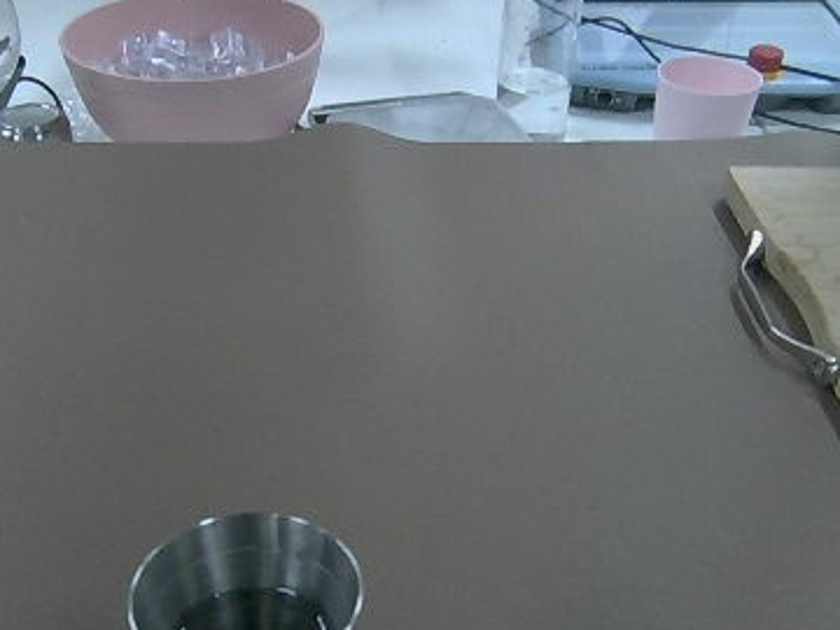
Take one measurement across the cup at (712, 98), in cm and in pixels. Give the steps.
Actual size ≈ 6.9 cm
Endpoints: (656, 98), (757, 98)
Size in the image = 757 - 656 = 101 px
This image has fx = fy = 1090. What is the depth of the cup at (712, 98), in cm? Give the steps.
Distance from the camera = focal length * actual size / size in the image = 1090 * 6.9 / 101 = 74.5 cm
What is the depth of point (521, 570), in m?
0.378
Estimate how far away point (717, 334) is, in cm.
49.2
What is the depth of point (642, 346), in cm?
48.5
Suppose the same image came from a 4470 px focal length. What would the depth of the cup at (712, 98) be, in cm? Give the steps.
Distance from the camera = focal length * actual size / size in the image = 4470 * 6.9 / 101 = 305.4 cm
